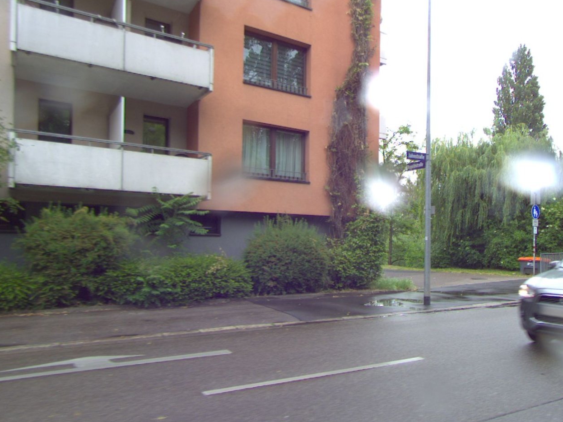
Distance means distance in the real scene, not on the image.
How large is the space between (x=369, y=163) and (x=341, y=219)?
220 cm

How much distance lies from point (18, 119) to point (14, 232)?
2759 millimetres

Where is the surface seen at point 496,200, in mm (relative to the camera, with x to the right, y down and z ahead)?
(11455, -529, 22970)

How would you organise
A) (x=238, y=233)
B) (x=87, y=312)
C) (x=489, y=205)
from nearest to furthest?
(x=87, y=312)
(x=238, y=233)
(x=489, y=205)

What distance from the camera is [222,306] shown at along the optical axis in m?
10.5

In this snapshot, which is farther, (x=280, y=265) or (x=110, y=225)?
(x=280, y=265)

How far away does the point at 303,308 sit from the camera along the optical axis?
477 inches

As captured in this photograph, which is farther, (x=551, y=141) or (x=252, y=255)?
(x=551, y=141)

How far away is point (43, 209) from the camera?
30.9 ft

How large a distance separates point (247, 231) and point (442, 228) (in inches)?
635

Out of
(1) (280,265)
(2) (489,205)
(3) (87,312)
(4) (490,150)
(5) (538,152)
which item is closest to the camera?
(3) (87,312)

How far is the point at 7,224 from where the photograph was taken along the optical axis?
36.4 ft

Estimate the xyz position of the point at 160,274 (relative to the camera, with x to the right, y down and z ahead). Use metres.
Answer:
(-2.77, 1.40, 10.40)

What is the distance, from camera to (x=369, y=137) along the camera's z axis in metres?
16.0

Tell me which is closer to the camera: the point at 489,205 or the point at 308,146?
the point at 308,146

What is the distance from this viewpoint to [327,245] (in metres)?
13.8

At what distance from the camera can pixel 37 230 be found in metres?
9.37

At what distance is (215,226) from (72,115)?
15.5 feet

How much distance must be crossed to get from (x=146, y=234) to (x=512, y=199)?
1888cm

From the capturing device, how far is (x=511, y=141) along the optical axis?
24.3 m

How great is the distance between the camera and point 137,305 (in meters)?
10.2

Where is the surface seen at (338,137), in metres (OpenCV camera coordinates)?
(1.96, -2.36, 15.04)

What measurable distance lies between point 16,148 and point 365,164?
10135 mm
